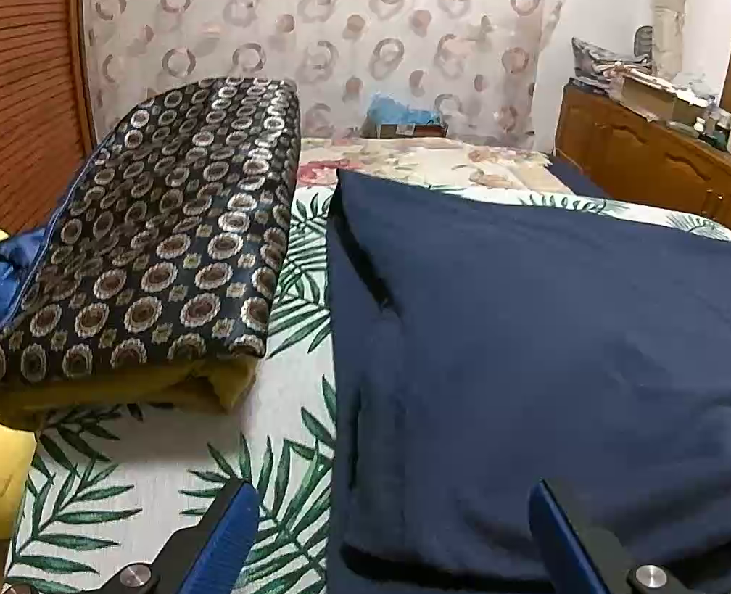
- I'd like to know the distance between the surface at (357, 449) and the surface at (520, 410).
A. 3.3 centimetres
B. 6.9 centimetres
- B.
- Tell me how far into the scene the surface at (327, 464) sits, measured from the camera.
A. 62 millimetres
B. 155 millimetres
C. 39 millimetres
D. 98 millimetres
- B.
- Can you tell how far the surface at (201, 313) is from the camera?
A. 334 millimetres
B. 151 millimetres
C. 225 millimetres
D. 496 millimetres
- B.
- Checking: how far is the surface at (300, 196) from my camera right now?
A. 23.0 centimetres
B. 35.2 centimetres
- B.
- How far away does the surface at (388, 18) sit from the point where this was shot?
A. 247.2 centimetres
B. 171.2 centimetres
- B.
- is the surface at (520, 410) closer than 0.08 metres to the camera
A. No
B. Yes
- A.
